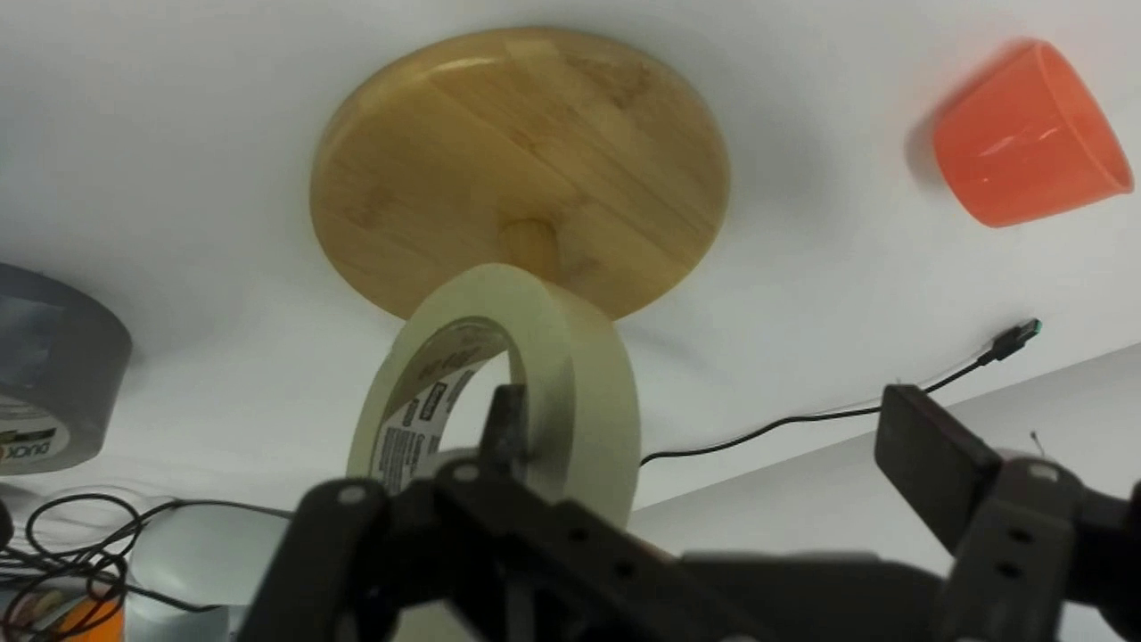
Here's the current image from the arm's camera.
Q: To separate the gray duct tape from the black plug by inserting the gripper between them, on which side of the black plug does it enter in the image, right or left?
A: left
Q: To put the gray duct tape on the opposite side of the black plug in the camera's view, should it be moved left or right?
A: right
Q: If a cord tied at the lens exactly reached the gray duct tape, would it be too short for the black plug?
A: yes
Q: Cropping slivers off the image's lower edge, which object is lost sooner, the orange cup or the gray duct tape?
A: the gray duct tape
Q: In a selfie-style mirrored version of this photo, is the orange cup on the left side?
A: yes
Q: If paint floods the photo upward from the bottom, does the gray duct tape stay clear of it longer than the orange cup?
A: no
